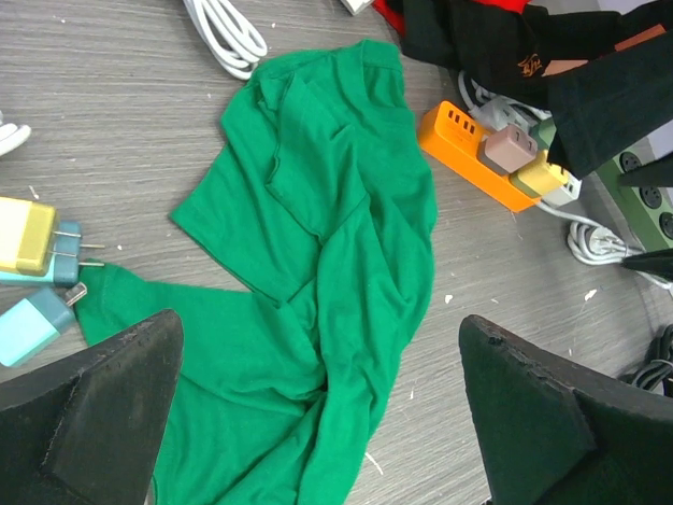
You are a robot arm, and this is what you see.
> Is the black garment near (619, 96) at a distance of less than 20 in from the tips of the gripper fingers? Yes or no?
Yes
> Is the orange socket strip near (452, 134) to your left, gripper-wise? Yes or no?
No
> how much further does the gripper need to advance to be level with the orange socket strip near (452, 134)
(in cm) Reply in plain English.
The axial distance from the jaws to the orange socket strip near (452, 134) is 33.0 cm.
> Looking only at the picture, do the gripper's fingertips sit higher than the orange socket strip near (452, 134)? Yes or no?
No.
